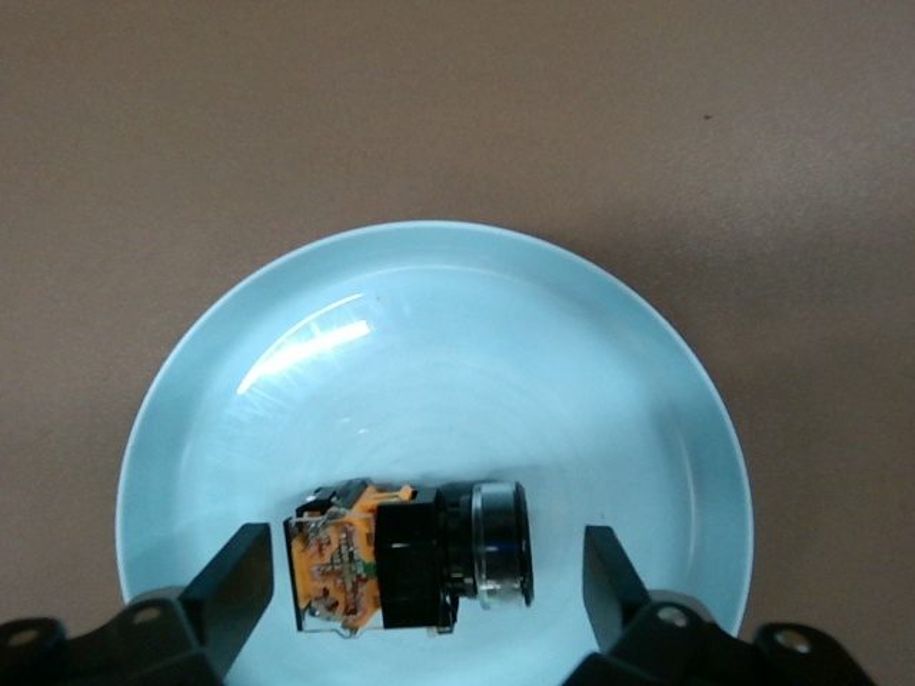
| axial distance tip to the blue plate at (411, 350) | 0.4 in |
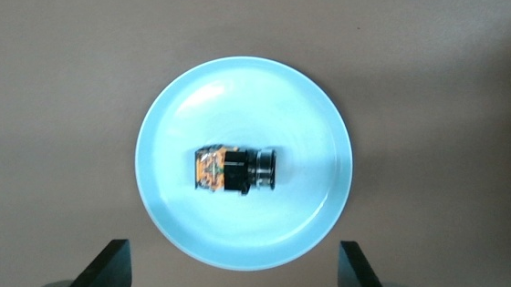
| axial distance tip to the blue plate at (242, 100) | 5.8 in |
